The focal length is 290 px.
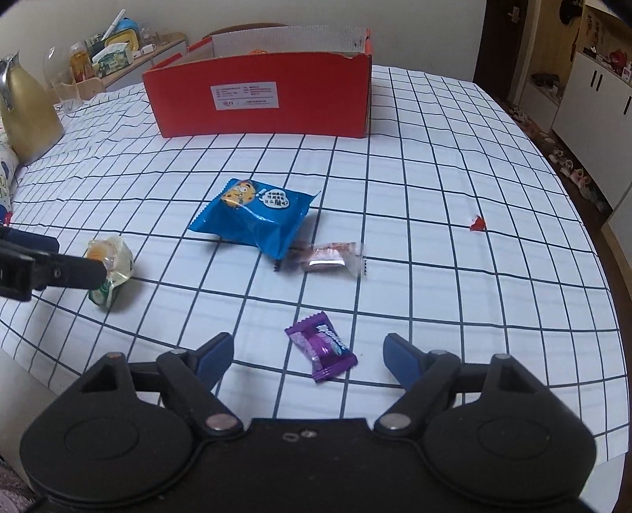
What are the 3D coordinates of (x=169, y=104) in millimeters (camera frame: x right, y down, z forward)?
(-175, -205, 294)

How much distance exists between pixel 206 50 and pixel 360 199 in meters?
0.393

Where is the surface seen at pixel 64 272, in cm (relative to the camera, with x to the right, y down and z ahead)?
(-13.6, 0.2, 12.1)

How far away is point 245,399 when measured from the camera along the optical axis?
0.515ft

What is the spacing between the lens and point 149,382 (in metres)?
0.080

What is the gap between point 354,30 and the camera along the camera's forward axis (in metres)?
0.340

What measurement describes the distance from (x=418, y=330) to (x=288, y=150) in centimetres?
22.7

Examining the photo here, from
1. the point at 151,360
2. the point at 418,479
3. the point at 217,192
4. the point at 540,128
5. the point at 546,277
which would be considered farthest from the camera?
the point at 540,128

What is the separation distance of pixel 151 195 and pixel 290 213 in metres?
0.172

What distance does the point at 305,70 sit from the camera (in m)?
0.245

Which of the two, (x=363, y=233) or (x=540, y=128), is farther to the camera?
(x=540, y=128)

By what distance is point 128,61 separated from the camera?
67.2 cm

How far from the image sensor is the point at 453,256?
21.0 cm

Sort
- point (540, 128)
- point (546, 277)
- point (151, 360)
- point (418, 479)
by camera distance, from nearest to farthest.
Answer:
point (418, 479)
point (151, 360)
point (546, 277)
point (540, 128)

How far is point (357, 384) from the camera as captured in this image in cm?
16.0

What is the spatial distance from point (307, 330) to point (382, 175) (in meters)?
0.172

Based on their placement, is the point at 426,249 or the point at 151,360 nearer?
the point at 151,360

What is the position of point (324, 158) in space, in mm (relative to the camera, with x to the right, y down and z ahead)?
(15, -113, 285)

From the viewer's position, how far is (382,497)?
3.7 centimetres

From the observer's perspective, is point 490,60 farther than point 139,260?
Yes

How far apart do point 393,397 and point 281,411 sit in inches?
2.54

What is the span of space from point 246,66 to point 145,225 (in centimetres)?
19.1

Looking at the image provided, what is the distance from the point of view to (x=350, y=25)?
85.1cm
